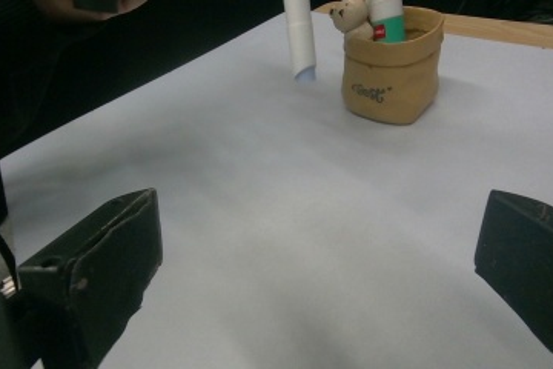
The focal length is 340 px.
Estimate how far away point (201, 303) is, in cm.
21.4
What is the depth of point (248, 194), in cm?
27.7
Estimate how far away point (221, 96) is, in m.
0.410
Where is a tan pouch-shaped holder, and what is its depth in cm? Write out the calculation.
Location: (389, 88)
Edge pixels: (344, 59), (436, 68)
Size in the image = sqrt((436 - 344)^2 + (68 - 59)^2) = 92 px
True size: about 7.4 cm
Depth = focal length * true size / size in the image = 340 * 7.4 / 92 = 27.3 cm
